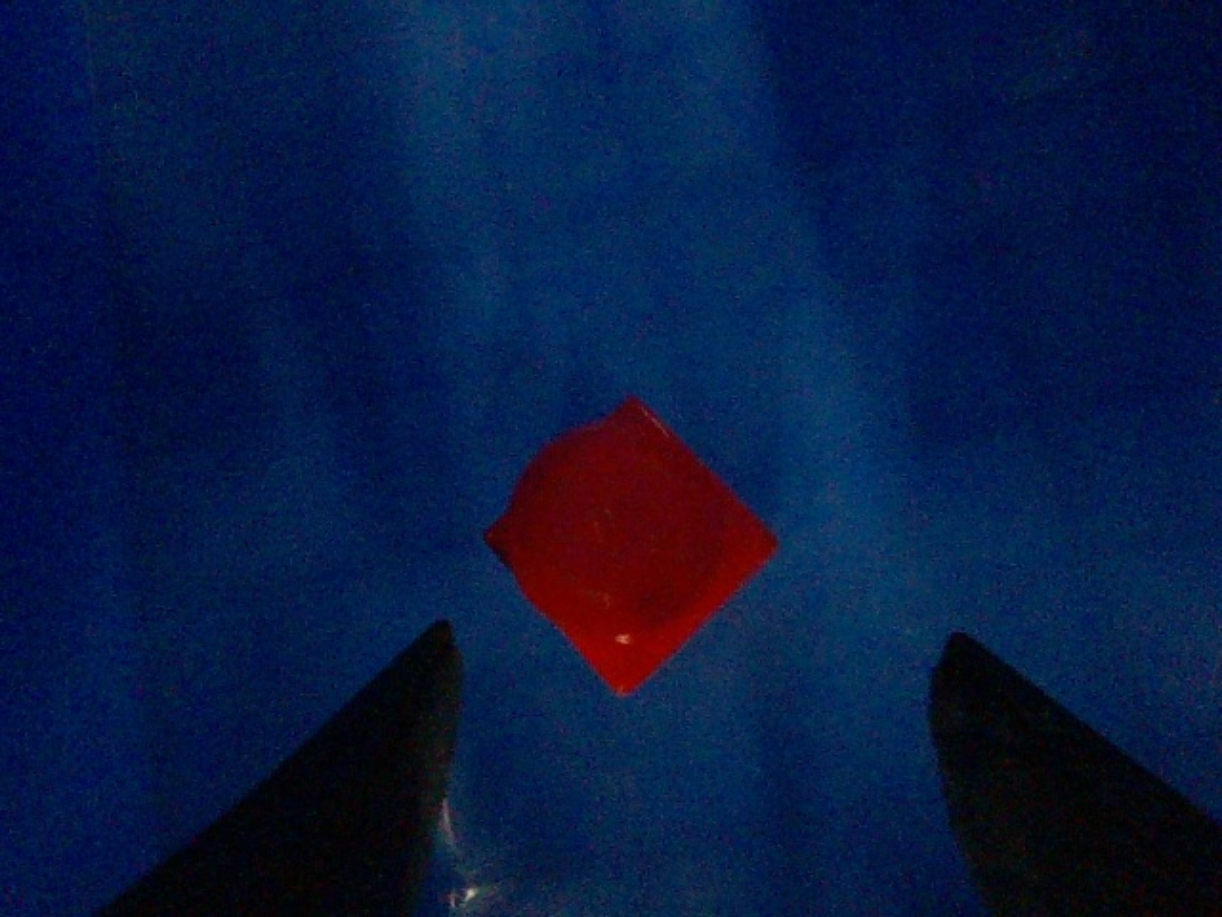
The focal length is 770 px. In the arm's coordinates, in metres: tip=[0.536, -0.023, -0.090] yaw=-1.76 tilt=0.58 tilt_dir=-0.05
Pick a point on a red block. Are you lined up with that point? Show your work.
Red block: pixel (621, 535)
Spot straight below the gripper: (694, 628)
Gap right in the picture ≈ -0.011 m
Gap up in the picture ≈ 0.014 m
Picture right, in the arm's axes = (cos(yaw), sin(yaw)) = (cos(-1.76), sin(-1.76)) = (-0.188, -0.982)
Picture up, in the arm's axes = (-sin(yaw), cos(yaw)) = (0.982, -0.188)
Move = gap right × picture right + gap up × picture up = -0.011 × (-0.188, -0.982) + 0.014 × (0.982, -0.188) = (0.016, 0.008) m
Goal = tip + move = (0.536, -0.023) + (0.016, 0.008) = (0.552, -0.015) m
Distance to move = √(0.016² + 0.008²) = 0.018 m
Lined up (within 0.02 m)? 0.018 < 0.02, so yes
